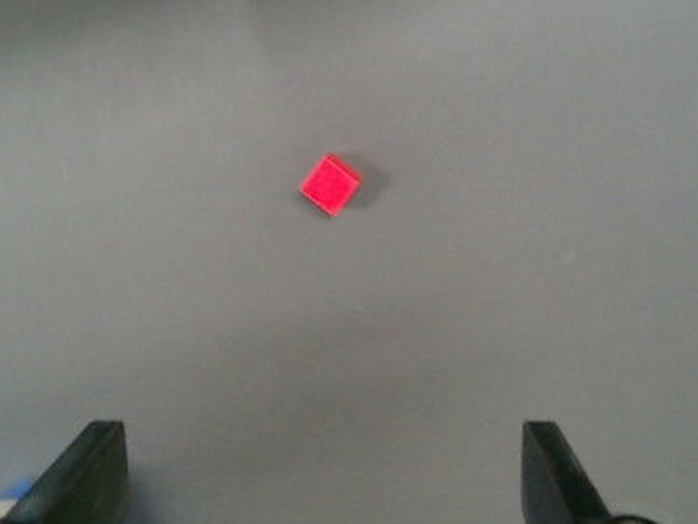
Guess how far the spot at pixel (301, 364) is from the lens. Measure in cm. Approx. 63.1 cm.
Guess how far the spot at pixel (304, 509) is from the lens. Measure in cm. Approx. 66.6 cm.
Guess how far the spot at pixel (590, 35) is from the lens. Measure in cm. Approx. 54.3 cm.
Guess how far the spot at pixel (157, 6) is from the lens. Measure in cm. Approx. 56.7 cm.
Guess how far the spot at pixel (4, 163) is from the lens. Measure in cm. Approx. 61.7 cm.
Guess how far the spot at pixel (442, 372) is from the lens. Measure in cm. Approx. 62.2 cm.
